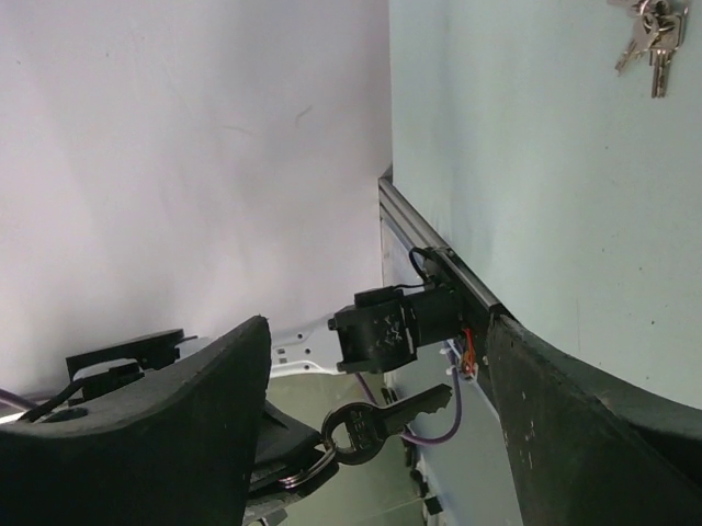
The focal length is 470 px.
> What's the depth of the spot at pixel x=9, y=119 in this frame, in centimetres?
61.5 cm
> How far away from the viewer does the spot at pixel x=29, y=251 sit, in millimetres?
702 mm
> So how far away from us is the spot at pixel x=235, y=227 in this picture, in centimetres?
77.0 cm
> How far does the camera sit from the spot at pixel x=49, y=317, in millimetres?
763 mm
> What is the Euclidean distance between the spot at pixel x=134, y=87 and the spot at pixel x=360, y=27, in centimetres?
31.3 cm
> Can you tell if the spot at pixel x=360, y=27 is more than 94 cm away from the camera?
nope
